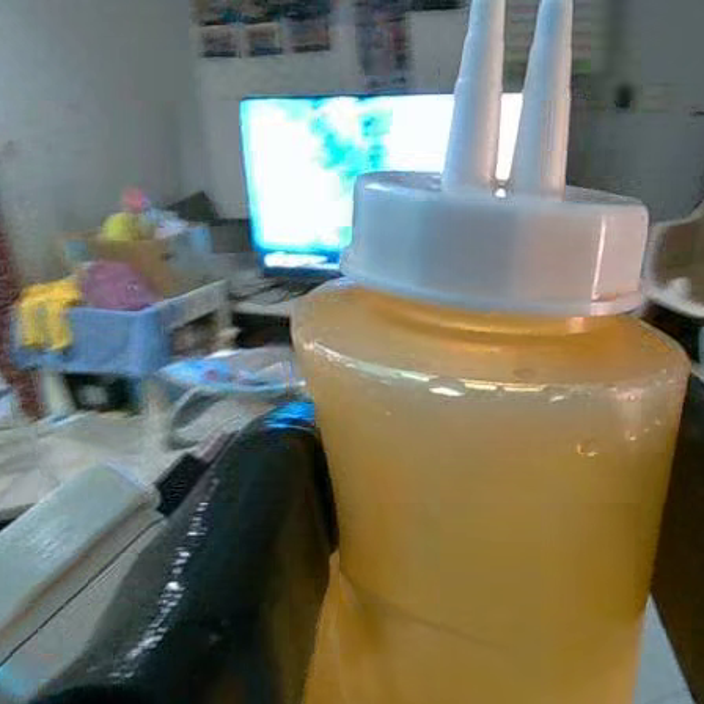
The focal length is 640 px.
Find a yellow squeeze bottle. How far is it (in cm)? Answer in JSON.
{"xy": [500, 412], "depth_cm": 6.4}
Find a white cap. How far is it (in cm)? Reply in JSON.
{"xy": [539, 244], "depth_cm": 6.3}
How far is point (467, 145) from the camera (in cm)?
6.8
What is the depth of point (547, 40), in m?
0.065
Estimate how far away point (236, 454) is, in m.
0.073
